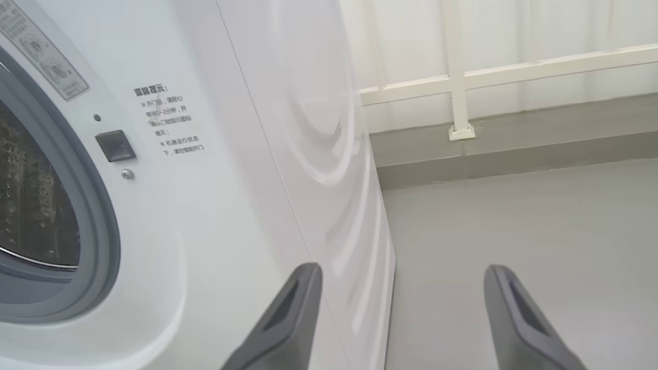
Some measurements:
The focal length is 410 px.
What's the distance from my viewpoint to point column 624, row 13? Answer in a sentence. Seen from the camera, point column 624, row 13 lies at a depth of 38.9 inches.
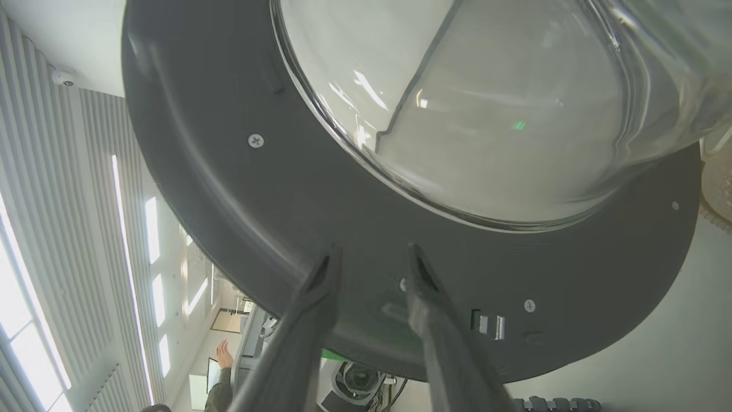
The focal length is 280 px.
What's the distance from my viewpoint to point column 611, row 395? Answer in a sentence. Seen from the camera, point column 611, row 395 lies at a depth of 18.4 inches.
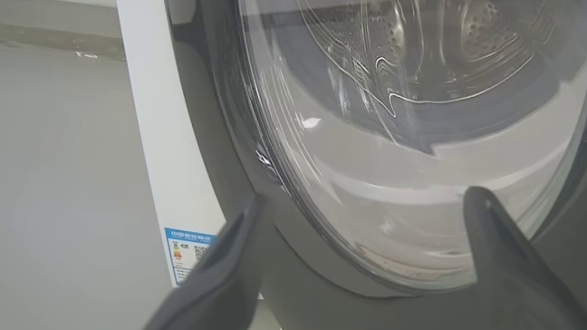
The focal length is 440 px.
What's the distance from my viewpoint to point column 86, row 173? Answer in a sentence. Seen from the camera, point column 86, row 173 lies at a depth of 37.3 inches.
